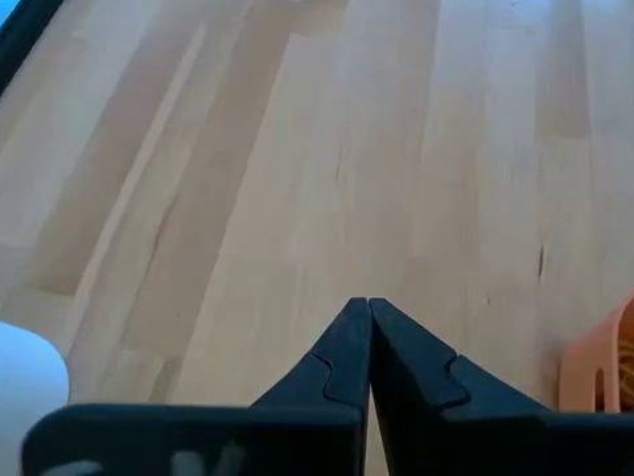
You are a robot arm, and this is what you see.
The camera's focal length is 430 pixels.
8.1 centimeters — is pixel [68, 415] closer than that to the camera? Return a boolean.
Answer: True
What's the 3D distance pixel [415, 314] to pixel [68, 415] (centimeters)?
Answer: It comes to 28.6 centimeters.
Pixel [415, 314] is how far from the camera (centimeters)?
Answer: Estimated at 30.3 centimeters.
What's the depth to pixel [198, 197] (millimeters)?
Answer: Pixel [198, 197] sits about 342 millimeters away.
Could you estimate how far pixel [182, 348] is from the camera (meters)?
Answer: Estimated at 0.292 meters.
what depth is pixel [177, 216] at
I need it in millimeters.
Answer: It's 335 millimeters away.
